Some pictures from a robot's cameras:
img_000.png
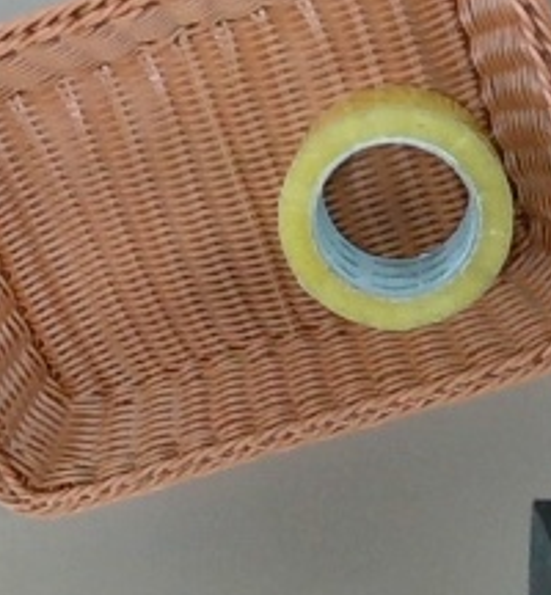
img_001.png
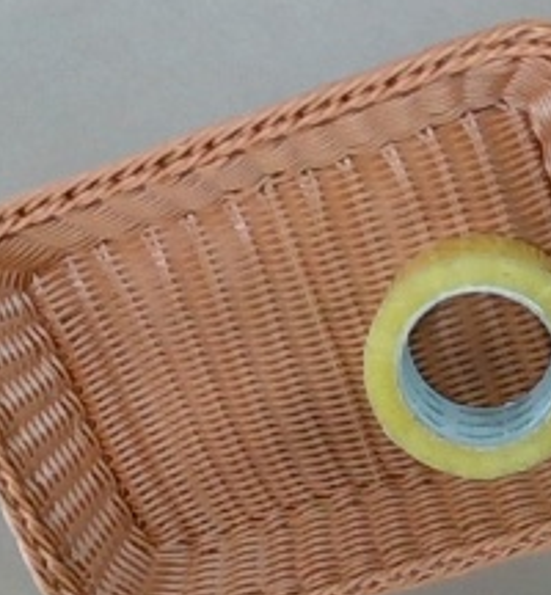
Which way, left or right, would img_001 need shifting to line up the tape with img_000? Left
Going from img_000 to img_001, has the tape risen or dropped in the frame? Dropped
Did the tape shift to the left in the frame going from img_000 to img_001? No
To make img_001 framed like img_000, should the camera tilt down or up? Down
